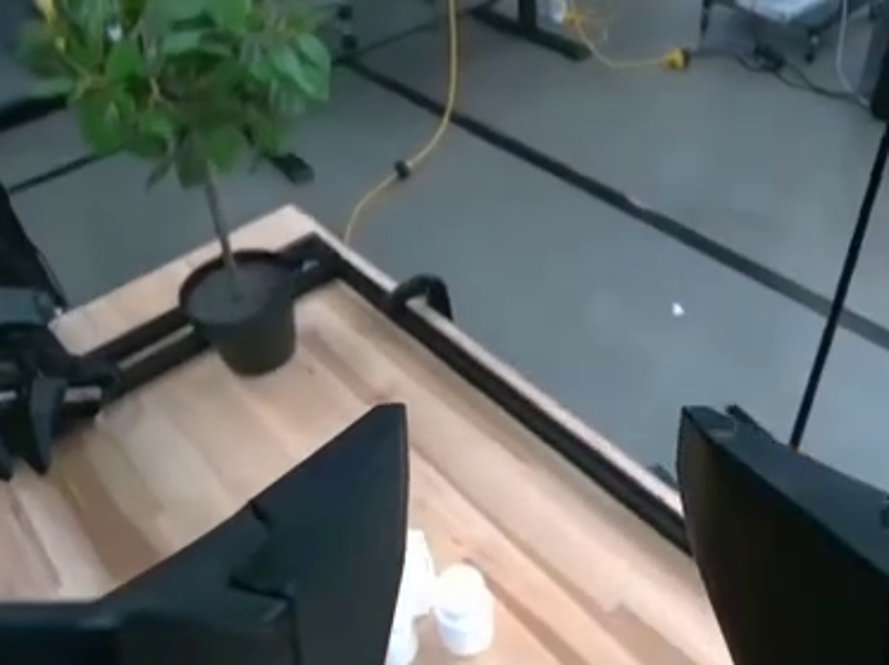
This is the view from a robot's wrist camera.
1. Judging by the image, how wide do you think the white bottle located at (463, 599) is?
Around 4.7 cm across.
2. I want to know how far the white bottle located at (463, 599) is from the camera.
About 55.9 cm.
